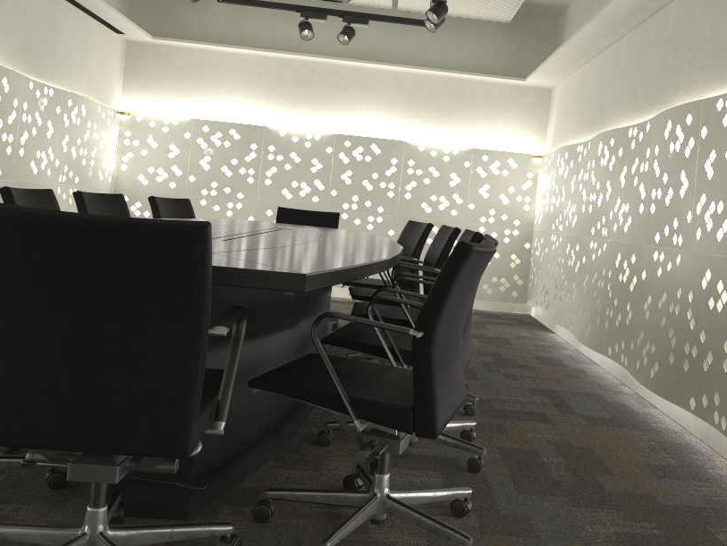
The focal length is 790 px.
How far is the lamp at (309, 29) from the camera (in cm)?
528.8
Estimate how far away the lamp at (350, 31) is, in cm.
532.2
